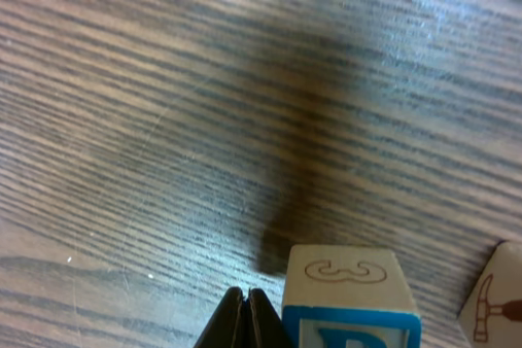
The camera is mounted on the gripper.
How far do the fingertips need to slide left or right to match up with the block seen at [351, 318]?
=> To line the gripper up with the block seen at [351, 318], it needs to move 2.5 cm right.
